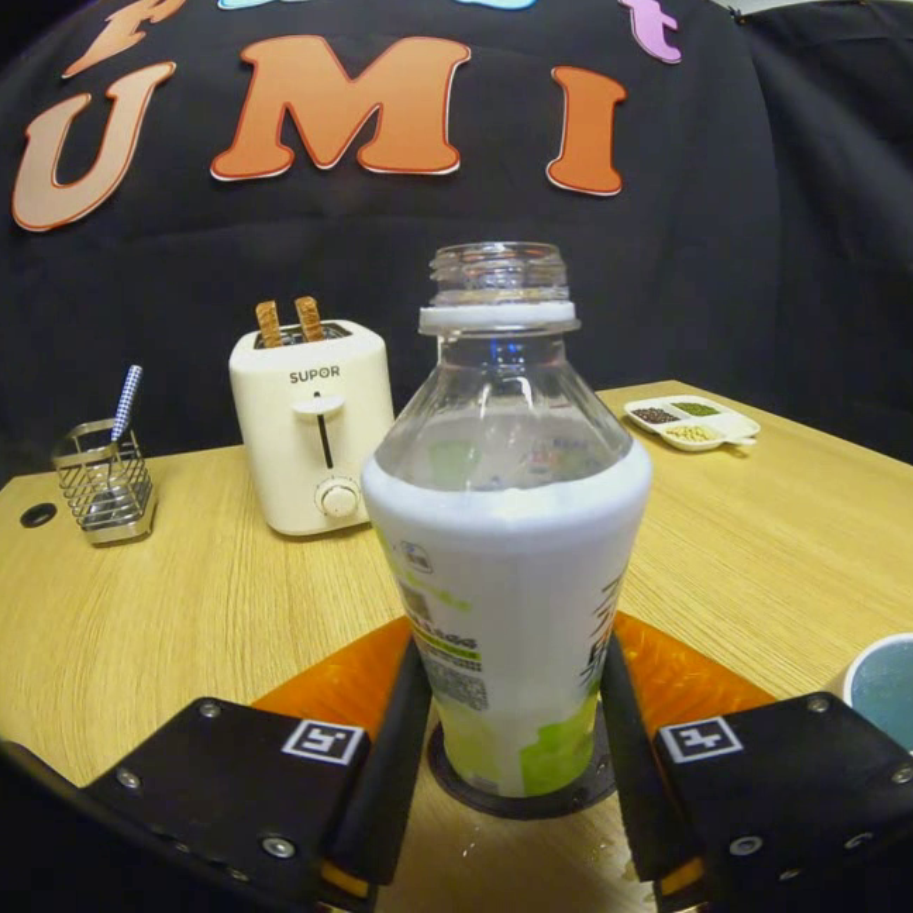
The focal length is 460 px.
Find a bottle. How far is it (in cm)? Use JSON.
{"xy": [507, 474], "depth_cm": 7.6}
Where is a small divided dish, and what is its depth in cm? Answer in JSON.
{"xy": [689, 421], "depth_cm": 57.9}
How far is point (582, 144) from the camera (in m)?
0.624
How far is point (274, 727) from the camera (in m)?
0.062
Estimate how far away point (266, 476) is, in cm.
26.6
